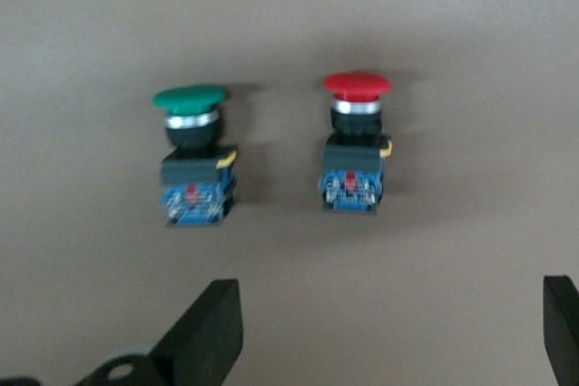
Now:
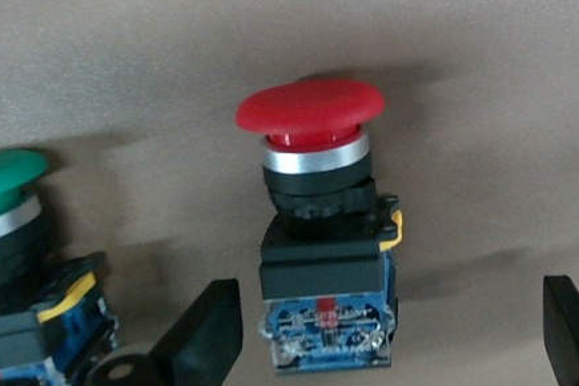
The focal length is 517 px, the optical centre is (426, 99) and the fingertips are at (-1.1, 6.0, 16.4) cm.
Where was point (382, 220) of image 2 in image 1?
[382, 143]
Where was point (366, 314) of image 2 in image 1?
[368, 184]
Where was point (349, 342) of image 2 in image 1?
[358, 198]
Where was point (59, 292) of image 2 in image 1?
[223, 155]
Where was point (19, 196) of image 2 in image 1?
[211, 108]
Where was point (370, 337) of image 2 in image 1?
[369, 197]
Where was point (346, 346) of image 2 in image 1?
[357, 200]
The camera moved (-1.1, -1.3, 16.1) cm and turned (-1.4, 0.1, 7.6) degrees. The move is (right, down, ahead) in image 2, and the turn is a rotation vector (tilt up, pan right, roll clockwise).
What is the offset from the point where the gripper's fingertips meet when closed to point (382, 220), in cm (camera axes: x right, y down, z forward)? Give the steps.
In image 1: (382, 143)
Lens distortion: small
Corrected for the turn = (382, 143) rotated by (1.4, -0.1, -7.6) degrees = (387, 136)
Disparity in y = 136 - 220 = -84 px
Pixels from centre = 136 - 99 = 37 px
Depth = (focal length * move down - pixels from centre * move ahead) / disparity = (517 * (-1.3) - 37 * 16.1) / (-84) = (-672.1 - 595.7) / (-84) = -1267.8 / (-84) = 15.1 cm
Right of the camera = (x - centre x) * depth / focal length = (382 - 426) * 15.1 / 517 = -1.3 cm
Down from the camera = (y - centre y) * depth / focal length = (220 - 99) * 15.1 / 517 = 3.5 cm
From the fingertips = (right, down, depth) - fingertips = (-1.3, 3.5, 15.1) - (-1.1, 6.0, 16.4) = (-0.2, -2.5, -1.3) cm
Is that point where the fingertips would close? no
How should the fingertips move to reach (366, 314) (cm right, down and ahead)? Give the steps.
In image 1: (368, 184)
Lens distortion: small
Corrected for the turn = (368, 184) rotated by (1.4, -0.1, -7.6) degrees = (378, 178)
Disparity in y = 178 - 314 = -136 px
Pixels from centre = 178 - 99 = 79 px
Depth = (focal length * move down - pixels from centre * move ahead) / disparity = (517 * (-1.3) - 79 * 16.1) / (-136) = (-672.1 - 1271.9) / (-136) = -1944 / (-136) = 14.3 cm
Right of the camera = (x - centre x) * depth / focal length = (366 - 426) * 14.3 / 517 = -1.7 cm
Down from the camera = (y - centre y) * depth / focal length = (314 - 99) * 14.3 / 517 = 5.9 cm
From the fingertips = (right, down, depth) - fingertips = (-1.7, 5.9, 14.3) - (-1.1, 6.0, 16.4) = (-0.6, -0.1, -2.1) cm
Is that point where the fingertips would close? yes
